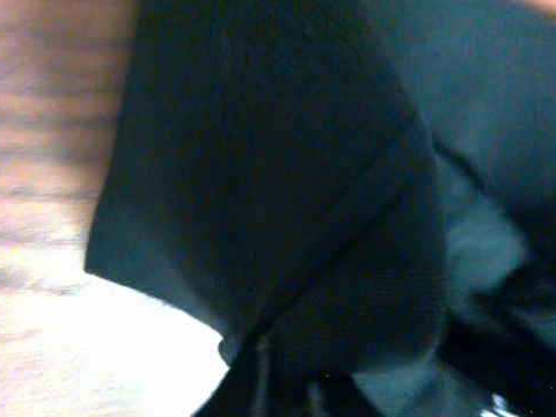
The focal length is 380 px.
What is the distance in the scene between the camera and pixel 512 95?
0.133 metres

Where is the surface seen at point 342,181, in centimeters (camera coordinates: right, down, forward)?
(2.1, -0.9, 12.0)

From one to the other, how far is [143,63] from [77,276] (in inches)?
2.63

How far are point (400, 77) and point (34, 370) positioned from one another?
5.98 inches

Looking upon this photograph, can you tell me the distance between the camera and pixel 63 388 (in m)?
0.126

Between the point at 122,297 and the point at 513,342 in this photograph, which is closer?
the point at 122,297

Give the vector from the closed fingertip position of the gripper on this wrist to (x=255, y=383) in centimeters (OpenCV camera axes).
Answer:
(-0.5, -0.4, -3.2)

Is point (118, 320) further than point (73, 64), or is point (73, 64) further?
point (118, 320)

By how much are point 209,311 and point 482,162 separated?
0.366 ft

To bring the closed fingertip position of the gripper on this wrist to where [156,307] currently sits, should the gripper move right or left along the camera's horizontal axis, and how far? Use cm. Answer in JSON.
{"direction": "left", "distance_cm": 4.1}

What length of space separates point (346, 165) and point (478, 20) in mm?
65

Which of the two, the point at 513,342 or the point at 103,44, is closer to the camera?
the point at 103,44

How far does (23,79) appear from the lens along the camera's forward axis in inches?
3.87

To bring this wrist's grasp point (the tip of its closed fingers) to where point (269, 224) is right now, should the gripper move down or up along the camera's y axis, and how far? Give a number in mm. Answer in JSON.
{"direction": "up", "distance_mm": 29}

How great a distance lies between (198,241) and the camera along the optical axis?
0.116m

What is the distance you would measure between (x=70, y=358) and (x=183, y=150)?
3.10 inches

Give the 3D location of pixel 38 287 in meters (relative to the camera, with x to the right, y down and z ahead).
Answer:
(-0.072, 0.024, 0.115)

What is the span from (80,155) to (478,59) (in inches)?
5.15

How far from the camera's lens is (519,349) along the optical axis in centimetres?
15.2

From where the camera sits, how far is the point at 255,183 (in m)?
0.115

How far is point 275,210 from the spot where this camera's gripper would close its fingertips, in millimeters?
39

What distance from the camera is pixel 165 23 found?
0.331ft

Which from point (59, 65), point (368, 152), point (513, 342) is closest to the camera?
point (59, 65)

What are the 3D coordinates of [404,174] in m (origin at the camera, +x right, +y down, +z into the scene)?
(0.042, -0.011, 0.125)

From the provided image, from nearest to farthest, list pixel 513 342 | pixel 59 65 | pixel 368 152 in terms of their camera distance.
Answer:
pixel 59 65 → pixel 368 152 → pixel 513 342

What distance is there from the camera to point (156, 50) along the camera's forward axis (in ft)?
0.336

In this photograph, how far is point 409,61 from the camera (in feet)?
0.396
